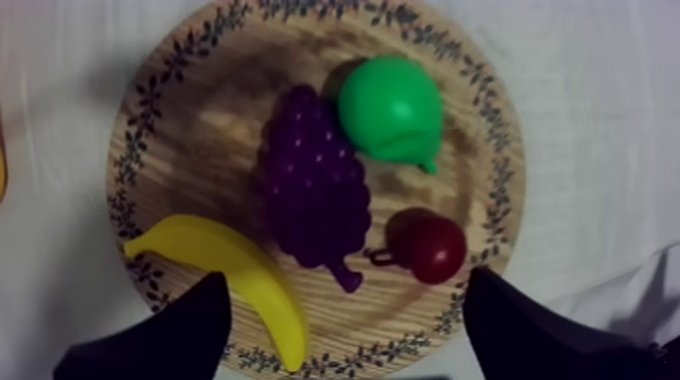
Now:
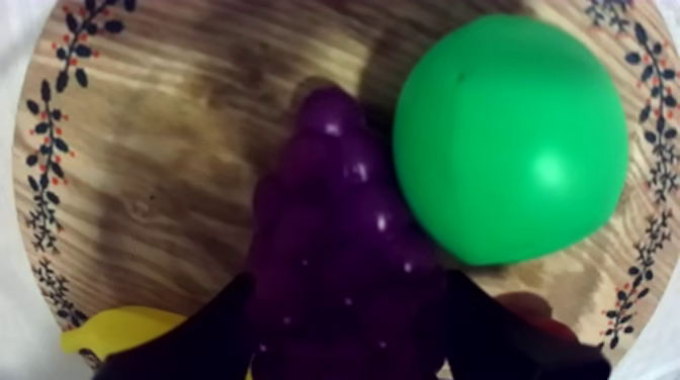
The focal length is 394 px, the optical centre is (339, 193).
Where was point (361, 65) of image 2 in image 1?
[323, 81]
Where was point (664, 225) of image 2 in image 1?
[506, 166]
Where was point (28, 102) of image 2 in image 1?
[137, 87]
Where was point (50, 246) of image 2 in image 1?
[129, 179]
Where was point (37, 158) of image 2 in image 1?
[136, 120]
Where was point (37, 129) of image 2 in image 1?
[141, 103]
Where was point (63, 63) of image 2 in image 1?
[168, 67]
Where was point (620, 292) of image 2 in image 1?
[488, 209]
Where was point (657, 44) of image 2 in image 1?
[479, 65]
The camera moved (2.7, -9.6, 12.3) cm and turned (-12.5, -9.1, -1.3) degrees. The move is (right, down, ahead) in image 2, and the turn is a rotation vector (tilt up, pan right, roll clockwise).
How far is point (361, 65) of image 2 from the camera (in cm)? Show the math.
Same point in image 1: (323, 81)
Lens distortion: small
Without the rotation = (323, 81) rotated by (12.5, 9.1, 1.3) degrees = (391, -21)
Parallax in y = -21 - 65 = -86 px
Pixels from centre = -21 - 193 = -214 px
Depth = (focal length · move down - pixels from centre · move ahead) / parallax = (394 · (-9.6) - (-214) · 12.3) / (-86) = (-3782.4 - (-2632.2)) / (-86) = -1150.2 / (-86) = 13.4 cm
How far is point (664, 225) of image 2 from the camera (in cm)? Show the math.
Same point in image 1: (506, 166)
Lens distortion: too large to triangulate
Depth by eye ≈ 13.9 cm
